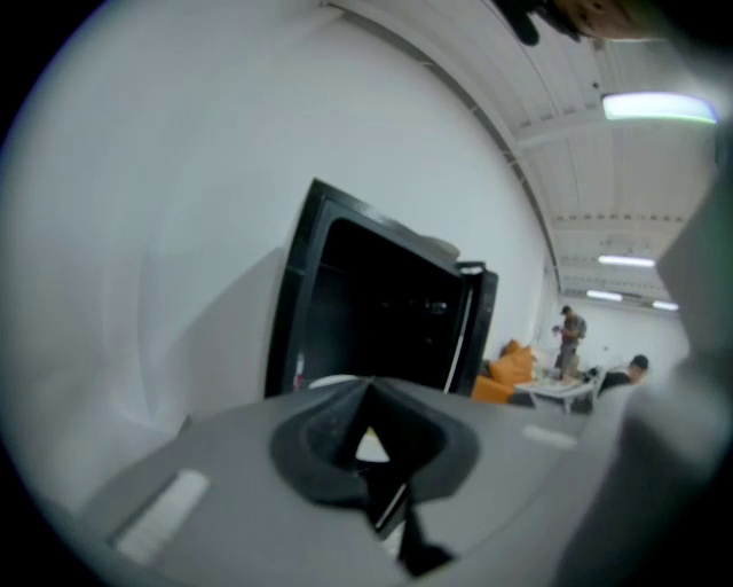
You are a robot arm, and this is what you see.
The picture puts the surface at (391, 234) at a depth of 0.24 metres.
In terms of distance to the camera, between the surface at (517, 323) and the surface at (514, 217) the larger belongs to the surface at (517, 323).
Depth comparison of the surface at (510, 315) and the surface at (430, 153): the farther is the surface at (510, 315).
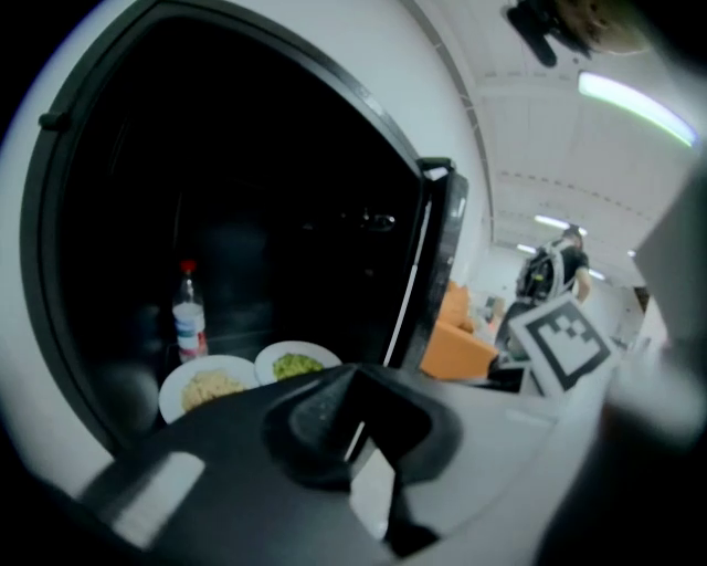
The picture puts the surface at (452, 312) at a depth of 1.23 metres.
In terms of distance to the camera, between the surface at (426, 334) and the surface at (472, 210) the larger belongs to the surface at (472, 210).
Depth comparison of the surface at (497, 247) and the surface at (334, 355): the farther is the surface at (497, 247).
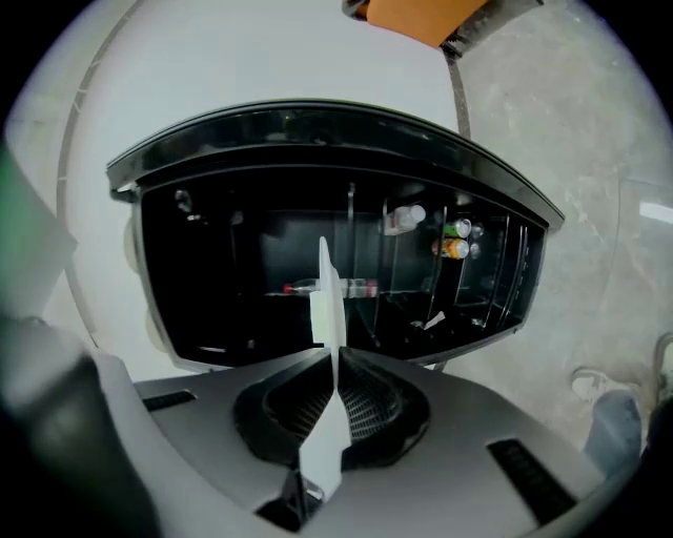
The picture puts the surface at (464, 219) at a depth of 0.38 metres.
